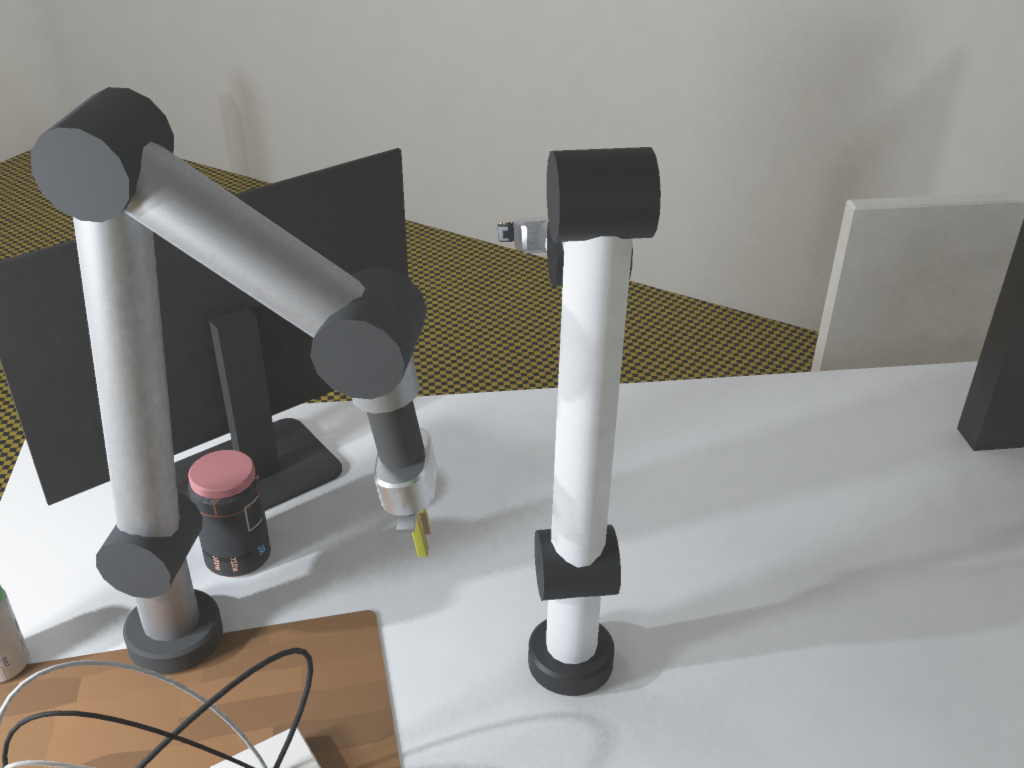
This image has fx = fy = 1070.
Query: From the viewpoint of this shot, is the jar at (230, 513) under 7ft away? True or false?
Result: True
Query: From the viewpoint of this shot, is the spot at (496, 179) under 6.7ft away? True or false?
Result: False
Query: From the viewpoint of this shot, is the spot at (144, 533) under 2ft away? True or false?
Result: False
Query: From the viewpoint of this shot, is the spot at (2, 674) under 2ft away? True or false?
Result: False
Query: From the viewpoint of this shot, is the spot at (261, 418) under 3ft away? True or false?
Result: False
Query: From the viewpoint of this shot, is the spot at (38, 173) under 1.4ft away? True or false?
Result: False
